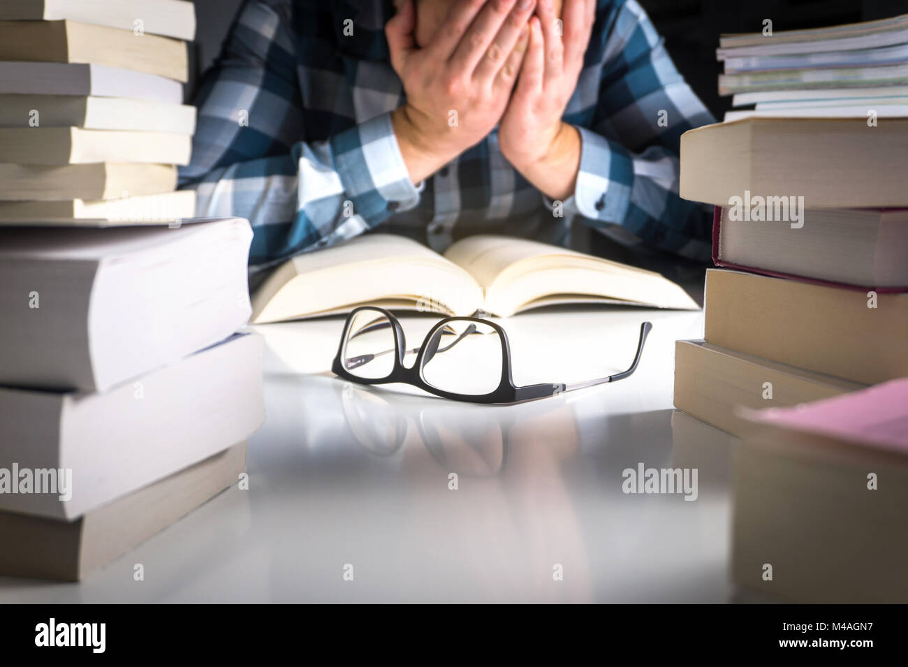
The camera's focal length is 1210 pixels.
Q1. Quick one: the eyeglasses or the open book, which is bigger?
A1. open book

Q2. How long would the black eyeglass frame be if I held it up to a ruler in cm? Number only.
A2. 15.3

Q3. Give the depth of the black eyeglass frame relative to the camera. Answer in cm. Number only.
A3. 63.3

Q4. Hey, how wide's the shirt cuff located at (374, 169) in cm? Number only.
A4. 7.7

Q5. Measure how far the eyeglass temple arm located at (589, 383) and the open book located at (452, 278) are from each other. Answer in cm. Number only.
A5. 19.5

